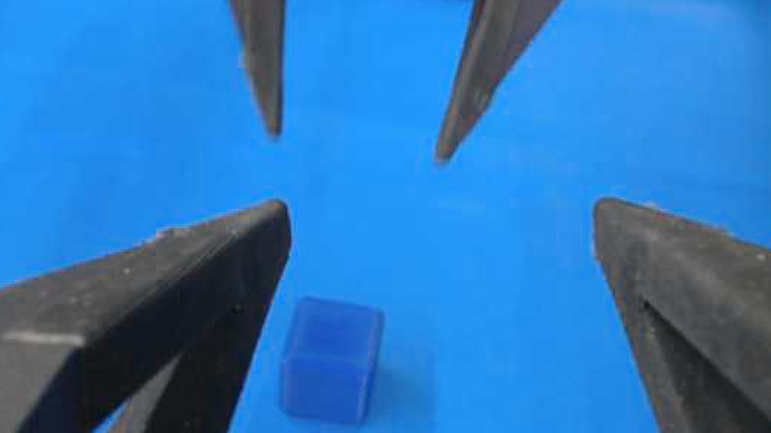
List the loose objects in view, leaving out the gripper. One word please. Block
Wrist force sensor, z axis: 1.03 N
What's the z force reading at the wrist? 1.03 N
What's the actual width across the block at (333, 360) (m)? 0.038
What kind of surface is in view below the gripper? A plain blue surface
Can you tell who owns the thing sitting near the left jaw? No, the photo doesn't show who owns it.
